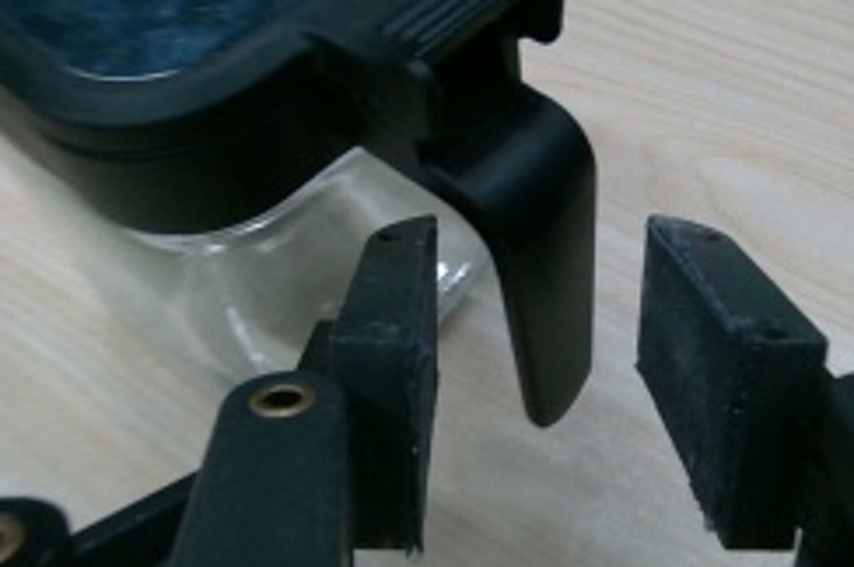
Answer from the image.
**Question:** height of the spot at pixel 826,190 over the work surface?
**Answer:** 0.0 inches

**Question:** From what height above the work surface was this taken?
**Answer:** 5.5 inches

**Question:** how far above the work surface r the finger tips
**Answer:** 1.8 inches

